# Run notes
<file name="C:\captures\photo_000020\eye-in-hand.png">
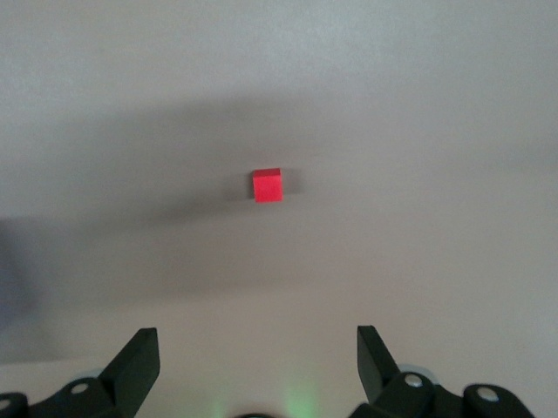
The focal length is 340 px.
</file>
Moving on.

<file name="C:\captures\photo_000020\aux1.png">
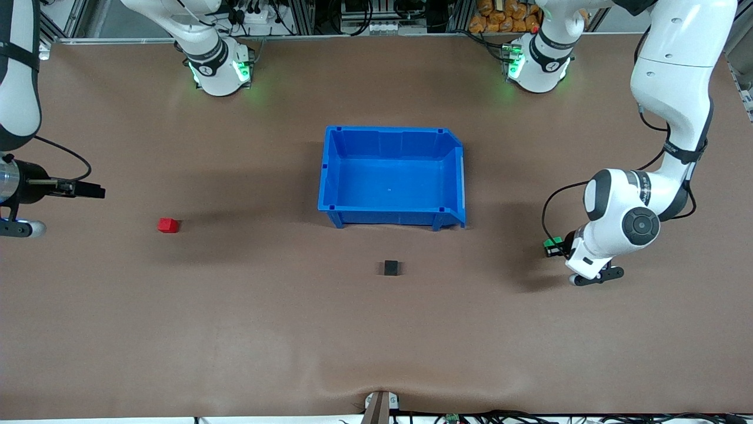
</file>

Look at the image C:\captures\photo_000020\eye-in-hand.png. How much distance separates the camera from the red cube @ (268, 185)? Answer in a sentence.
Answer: In camera coordinates, the red cube @ (268, 185) has a depth of 427 mm.
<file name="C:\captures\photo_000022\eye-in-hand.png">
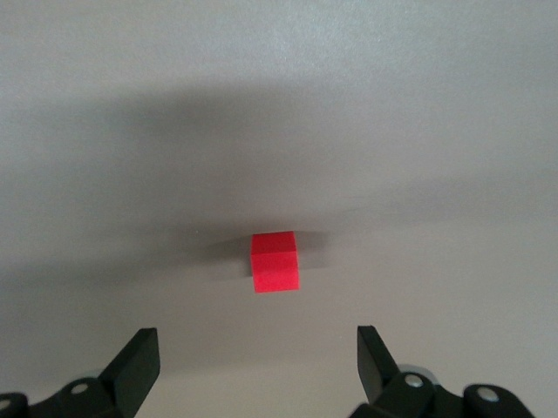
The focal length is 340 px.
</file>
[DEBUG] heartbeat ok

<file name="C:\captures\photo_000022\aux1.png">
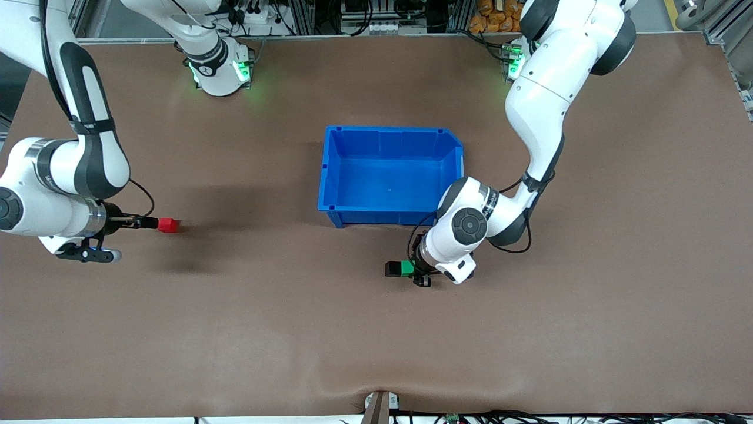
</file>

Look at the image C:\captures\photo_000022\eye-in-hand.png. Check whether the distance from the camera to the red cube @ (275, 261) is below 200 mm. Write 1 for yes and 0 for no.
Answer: 0
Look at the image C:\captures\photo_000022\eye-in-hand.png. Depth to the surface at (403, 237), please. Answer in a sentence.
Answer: Along the camera's viewing axis, the surface at (403, 237) is 287 mm out.
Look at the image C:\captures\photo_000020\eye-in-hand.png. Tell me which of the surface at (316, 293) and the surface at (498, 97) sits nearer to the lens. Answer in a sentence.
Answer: Of the surface at (316, 293) and the surface at (498, 97), the camera is closer to the surface at (498, 97).
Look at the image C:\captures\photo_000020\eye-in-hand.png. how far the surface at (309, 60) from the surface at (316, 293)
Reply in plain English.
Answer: Straight-line distance, the surface at (309, 60) to the surface at (316, 293): 339 mm.
